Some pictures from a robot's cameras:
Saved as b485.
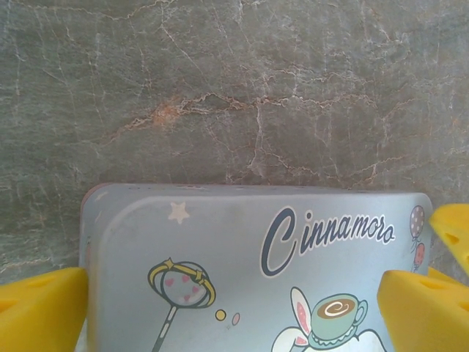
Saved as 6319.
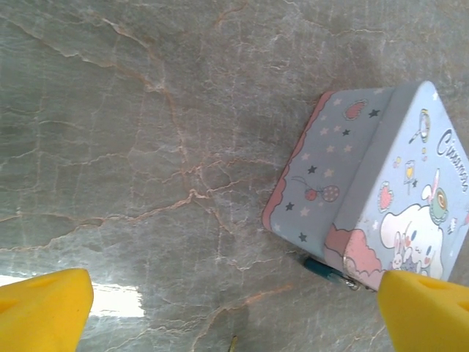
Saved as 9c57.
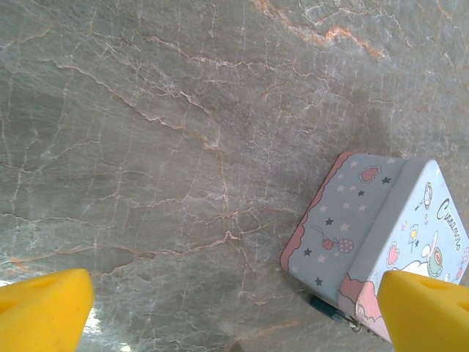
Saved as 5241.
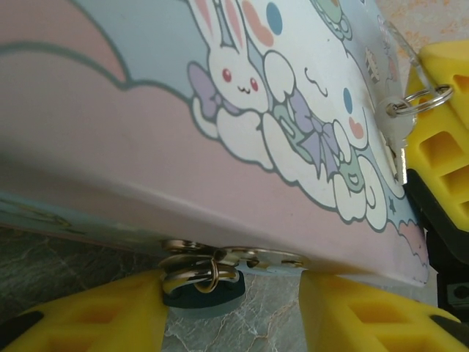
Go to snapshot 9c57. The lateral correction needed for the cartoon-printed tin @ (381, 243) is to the right.
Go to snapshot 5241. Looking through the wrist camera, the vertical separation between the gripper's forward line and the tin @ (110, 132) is 2.4 inches up.
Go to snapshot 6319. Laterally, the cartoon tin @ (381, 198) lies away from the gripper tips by 3.3 inches to the right.
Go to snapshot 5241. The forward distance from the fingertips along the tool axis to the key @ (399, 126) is 0.9 inches.
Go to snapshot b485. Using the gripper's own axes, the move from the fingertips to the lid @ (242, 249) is 0.1 inches to the right, 0.5 inches up and 0.1 inches forward.
